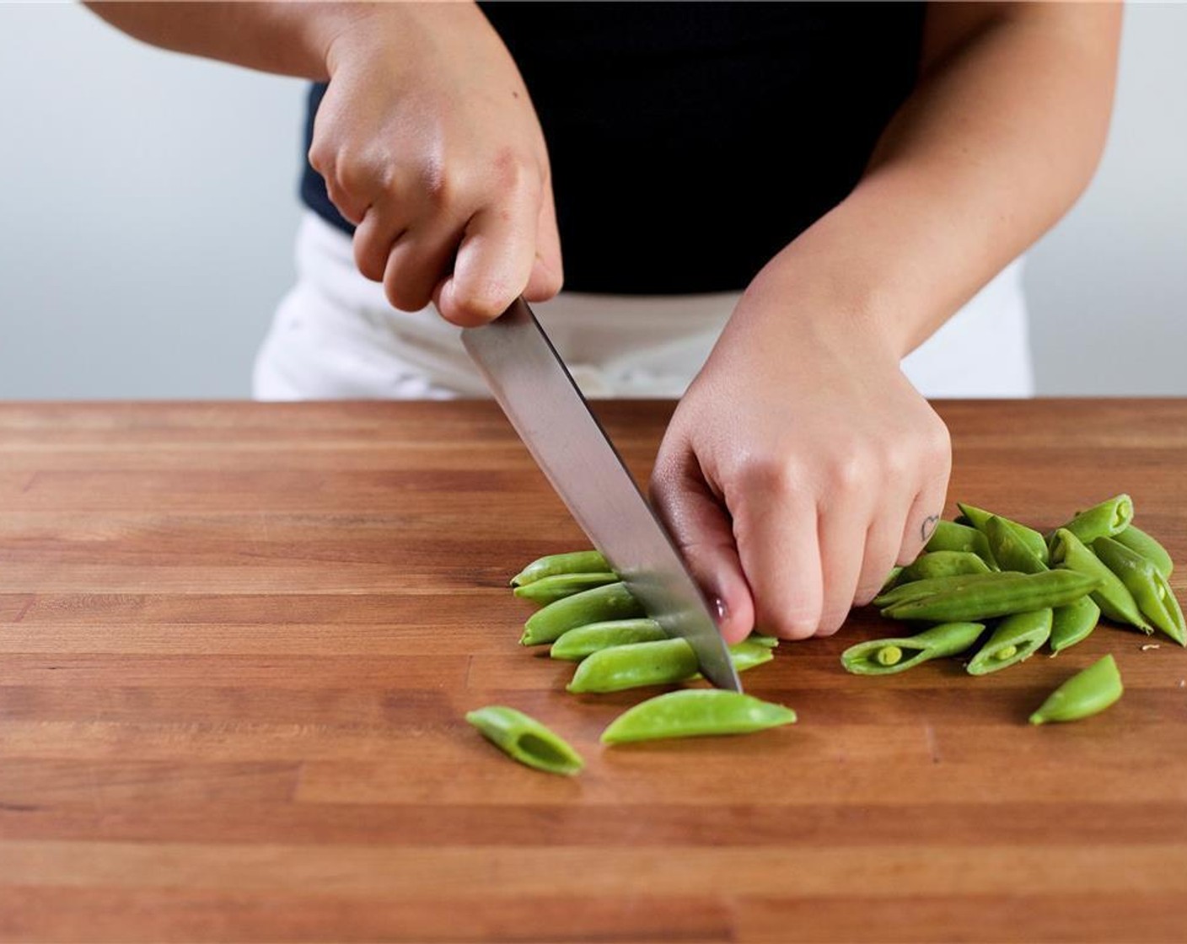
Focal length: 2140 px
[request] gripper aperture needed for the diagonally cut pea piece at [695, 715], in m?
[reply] 0.014 m
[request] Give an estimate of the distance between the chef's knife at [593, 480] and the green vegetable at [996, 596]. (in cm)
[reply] Approximately 13.6 cm.
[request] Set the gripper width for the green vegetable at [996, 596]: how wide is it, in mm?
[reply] 13 mm wide.
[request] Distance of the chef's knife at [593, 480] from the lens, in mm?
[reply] That's 708 mm.
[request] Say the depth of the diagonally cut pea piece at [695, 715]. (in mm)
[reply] I'd say 642 mm.
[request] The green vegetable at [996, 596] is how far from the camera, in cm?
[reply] 68.8 cm.
